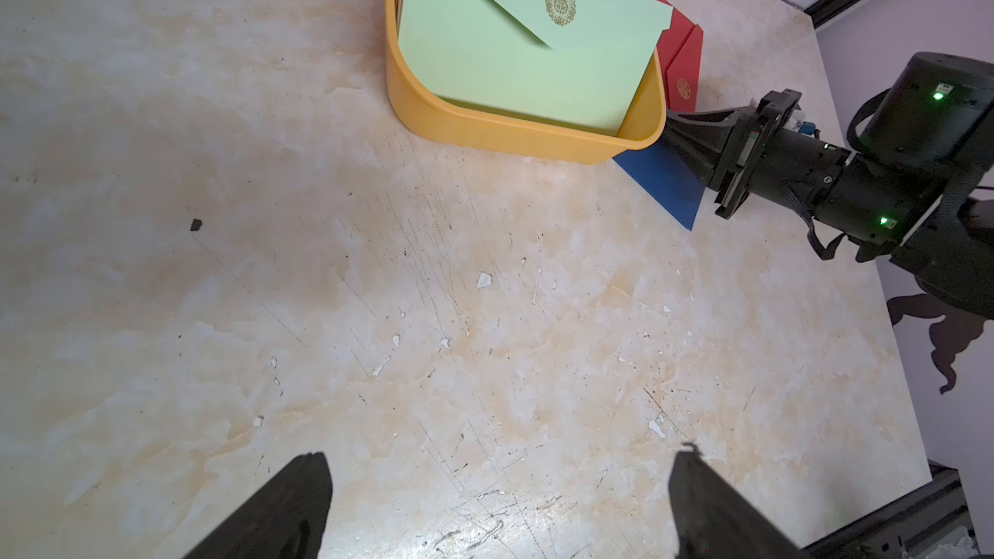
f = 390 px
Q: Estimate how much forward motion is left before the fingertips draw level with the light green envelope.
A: The axial distance from the jaws to the light green envelope is 28 cm.
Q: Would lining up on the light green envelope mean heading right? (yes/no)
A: yes
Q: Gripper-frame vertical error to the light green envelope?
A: The TCP, moving up or down in the tool frame to center on the light green envelope, needs to go 9 cm up.
